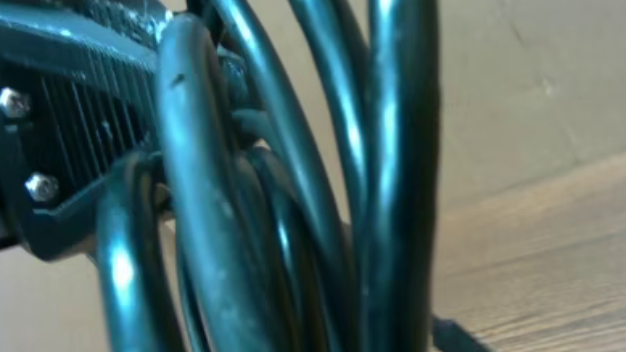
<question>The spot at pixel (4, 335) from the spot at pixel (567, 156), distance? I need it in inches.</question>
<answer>About 37.7 in</answer>
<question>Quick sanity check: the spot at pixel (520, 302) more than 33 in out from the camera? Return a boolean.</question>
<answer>False</answer>
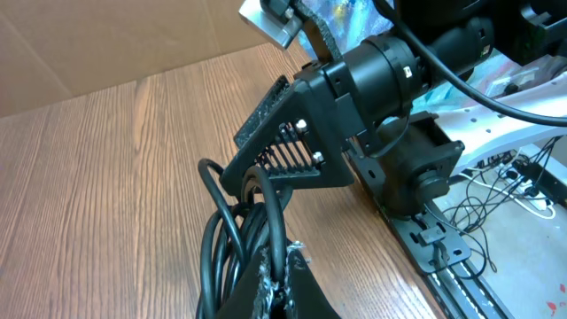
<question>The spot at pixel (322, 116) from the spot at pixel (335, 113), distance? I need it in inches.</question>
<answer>About 0.5 in</answer>
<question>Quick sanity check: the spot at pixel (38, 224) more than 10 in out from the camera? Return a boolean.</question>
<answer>True</answer>
